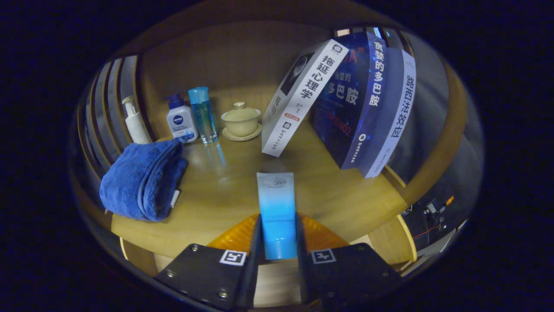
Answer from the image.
how far is it the countertop located at (233, 173) to the blue tube located at (276, 208)
Answer: approx. 10.8 cm
Distance from camera to the blue tube located at (276, 208): does it exceed 9.1 cm?
Answer: yes
Along the viewing direction, how far away is the countertop located at (233, 173)?
Answer: approx. 21.1 cm
How much is the distance from the spot at (224, 138) to the spot at (321, 89)?
Answer: approx. 23.1 cm
Distance from camera: which is greater, the spot at (321, 89) or the spot at (224, 138)?
Answer: the spot at (224, 138)
How far does the spot at (276, 196) lie from the point of view of this shot?
Answer: approx. 13.5 cm
Is the spot at (317, 156) more in the foreground than the spot at (282, 233)?
Answer: no
